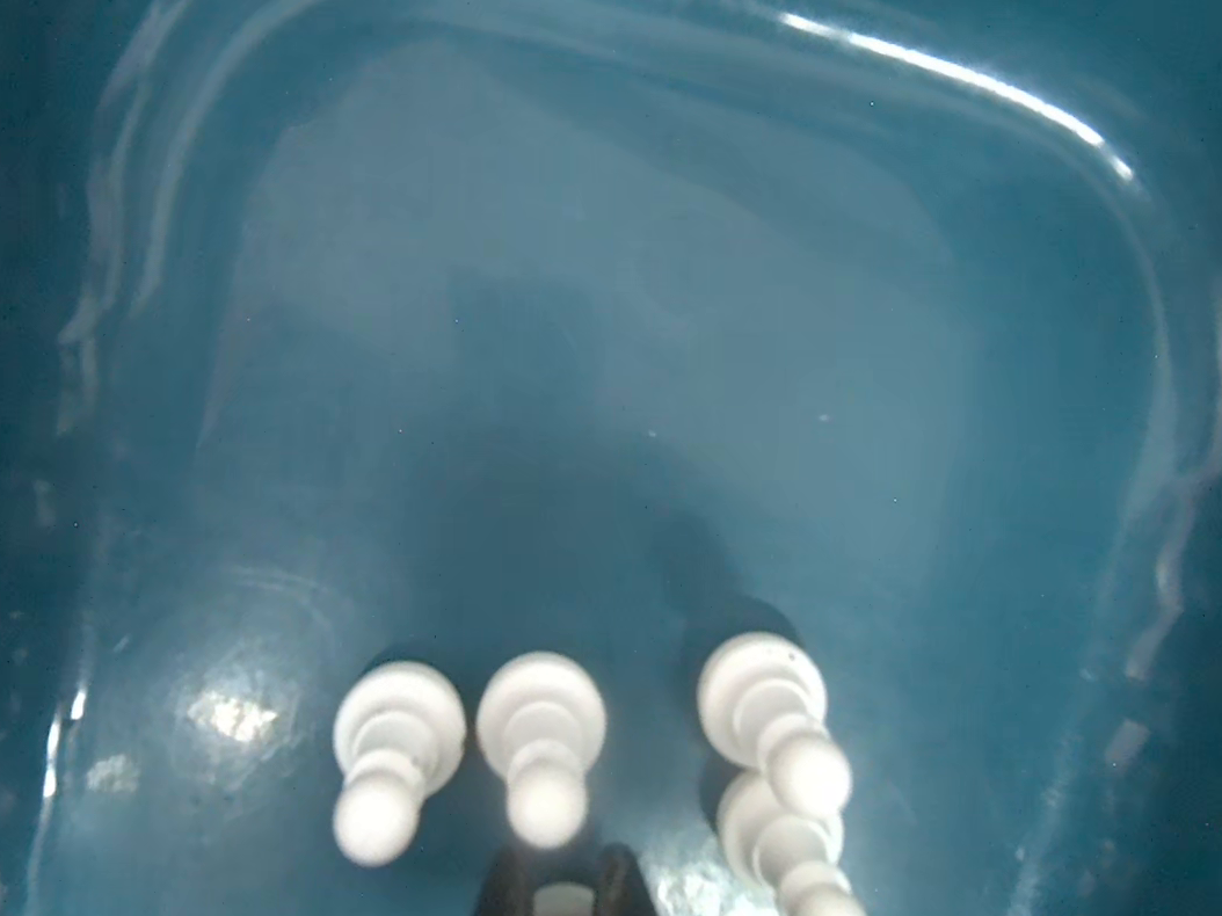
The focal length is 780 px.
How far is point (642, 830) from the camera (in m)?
0.10
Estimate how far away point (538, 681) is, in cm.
9.5
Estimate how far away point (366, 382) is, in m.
0.09
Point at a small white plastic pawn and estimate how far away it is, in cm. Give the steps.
Pixel: (765, 699)
Edge pixels: (741, 636), (797, 812)
Span in pixels = sqrt((797 - 741)^2 + (812 - 636)^2) = 185 px
Actual span ≈ 2.2 cm
Distance from the camera = focal length * actual span / span in pixels = 780 * 2.2 / 185 = 9.3 cm
